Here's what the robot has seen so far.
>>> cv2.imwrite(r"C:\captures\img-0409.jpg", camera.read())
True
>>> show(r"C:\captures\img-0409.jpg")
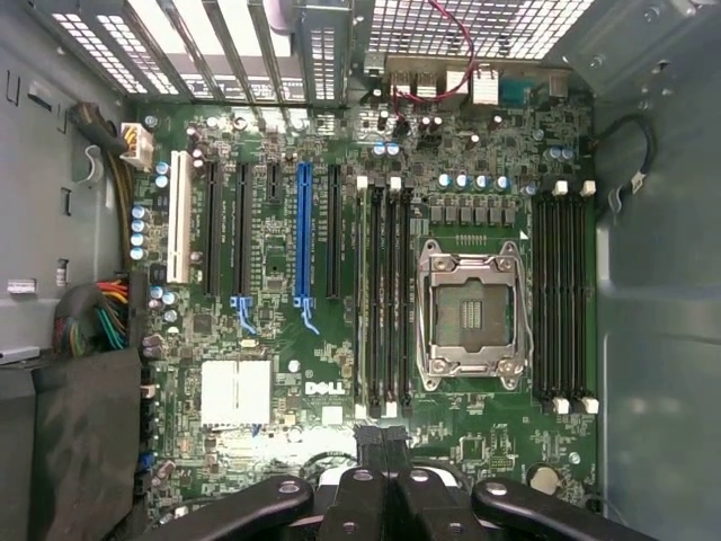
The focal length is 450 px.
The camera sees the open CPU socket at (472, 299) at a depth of 31 cm.
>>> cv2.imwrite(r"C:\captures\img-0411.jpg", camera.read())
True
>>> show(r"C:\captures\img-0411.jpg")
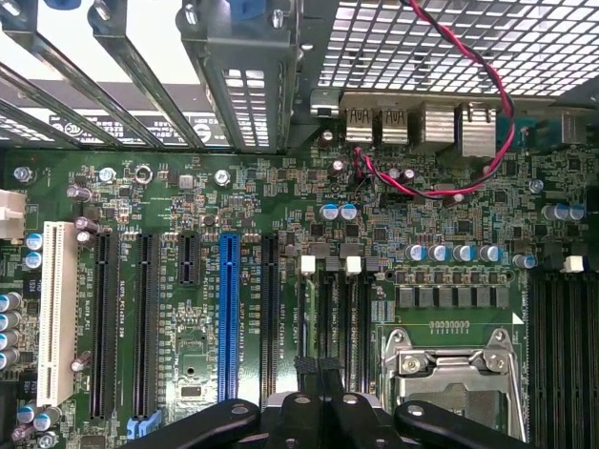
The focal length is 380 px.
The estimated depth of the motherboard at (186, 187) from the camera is 19 cm.
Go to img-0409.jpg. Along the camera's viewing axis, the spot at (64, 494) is 20 cm out.
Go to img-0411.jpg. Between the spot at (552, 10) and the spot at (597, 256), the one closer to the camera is the spot at (552, 10).
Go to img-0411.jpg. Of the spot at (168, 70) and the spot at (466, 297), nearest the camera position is the spot at (168, 70).
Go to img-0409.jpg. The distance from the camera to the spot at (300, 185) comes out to 30 cm.
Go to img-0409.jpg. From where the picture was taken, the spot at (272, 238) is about 30 cm away.
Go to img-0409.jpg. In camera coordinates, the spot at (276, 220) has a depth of 30 cm.
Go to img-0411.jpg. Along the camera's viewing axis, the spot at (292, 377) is 19 cm out.
